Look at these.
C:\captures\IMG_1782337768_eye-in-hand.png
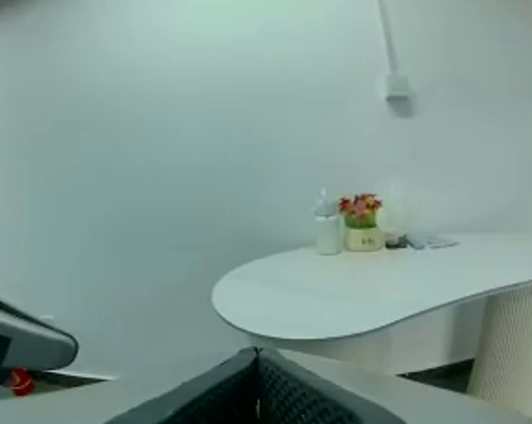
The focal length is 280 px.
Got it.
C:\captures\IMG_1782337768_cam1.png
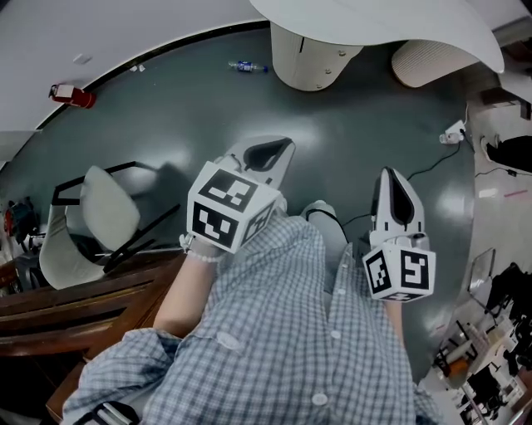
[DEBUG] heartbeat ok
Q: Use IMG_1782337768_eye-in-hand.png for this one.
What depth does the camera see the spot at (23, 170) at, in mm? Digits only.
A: 1109
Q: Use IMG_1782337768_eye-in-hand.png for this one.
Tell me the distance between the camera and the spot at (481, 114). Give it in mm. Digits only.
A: 952
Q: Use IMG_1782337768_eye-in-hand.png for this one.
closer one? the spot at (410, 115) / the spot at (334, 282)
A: spot at (334, 282)
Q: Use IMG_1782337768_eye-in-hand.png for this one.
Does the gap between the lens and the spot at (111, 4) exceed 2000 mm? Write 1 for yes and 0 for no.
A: 0
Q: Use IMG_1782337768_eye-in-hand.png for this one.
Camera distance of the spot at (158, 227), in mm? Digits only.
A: 1096
